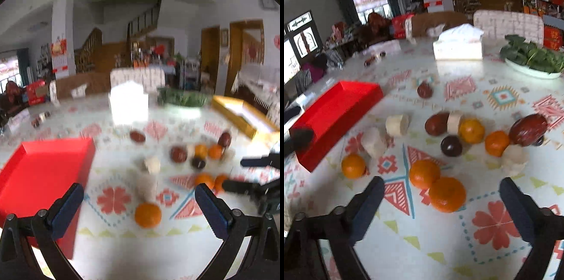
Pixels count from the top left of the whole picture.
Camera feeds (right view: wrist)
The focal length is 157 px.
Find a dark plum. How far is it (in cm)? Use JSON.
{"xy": [451, 146], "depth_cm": 18.4}
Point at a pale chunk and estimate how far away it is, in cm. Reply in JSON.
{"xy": [373, 142], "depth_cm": 19.8}
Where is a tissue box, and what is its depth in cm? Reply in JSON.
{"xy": [458, 45], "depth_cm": 37.5}
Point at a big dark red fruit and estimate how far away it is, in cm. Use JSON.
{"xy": [528, 130], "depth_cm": 14.9}
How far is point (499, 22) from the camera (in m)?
0.658
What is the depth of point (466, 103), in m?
0.267
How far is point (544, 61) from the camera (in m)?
0.262
